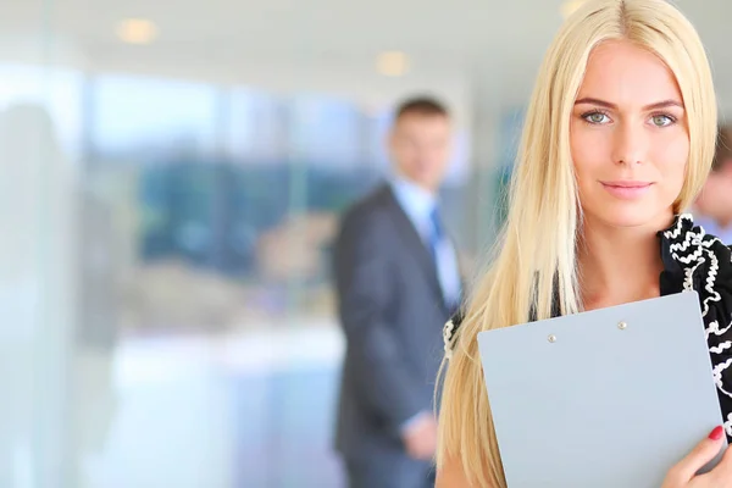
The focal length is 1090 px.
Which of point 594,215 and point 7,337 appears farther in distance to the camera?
point 7,337

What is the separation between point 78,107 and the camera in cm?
396

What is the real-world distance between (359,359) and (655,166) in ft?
7.91

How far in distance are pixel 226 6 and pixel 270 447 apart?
69.1 inches

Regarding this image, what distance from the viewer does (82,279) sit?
396 centimetres

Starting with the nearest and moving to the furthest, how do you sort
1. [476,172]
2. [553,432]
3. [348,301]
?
[553,432], [348,301], [476,172]

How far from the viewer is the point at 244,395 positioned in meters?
4.32

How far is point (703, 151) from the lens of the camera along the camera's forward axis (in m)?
1.44

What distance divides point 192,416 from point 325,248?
86 cm

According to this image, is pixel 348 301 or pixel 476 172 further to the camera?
pixel 476 172

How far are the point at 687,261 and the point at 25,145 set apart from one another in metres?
2.94

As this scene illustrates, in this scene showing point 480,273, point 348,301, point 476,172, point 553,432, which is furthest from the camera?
point 476,172

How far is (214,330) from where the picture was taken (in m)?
4.26

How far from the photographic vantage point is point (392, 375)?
3.65 meters

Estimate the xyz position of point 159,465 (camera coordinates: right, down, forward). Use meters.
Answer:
(-0.79, 0.85, 4.15)

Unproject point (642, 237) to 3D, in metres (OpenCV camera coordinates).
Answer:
(0.37, -0.01, 1.47)

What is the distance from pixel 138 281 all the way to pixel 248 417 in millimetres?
727

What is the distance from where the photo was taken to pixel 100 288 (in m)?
4.00

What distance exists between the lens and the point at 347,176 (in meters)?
4.50

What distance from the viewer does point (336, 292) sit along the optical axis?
4.28 metres

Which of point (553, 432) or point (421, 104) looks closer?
point (553, 432)

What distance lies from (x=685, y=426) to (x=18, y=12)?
3.16 m

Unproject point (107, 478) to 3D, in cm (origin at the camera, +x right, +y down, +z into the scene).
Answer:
(-97, 88, 407)
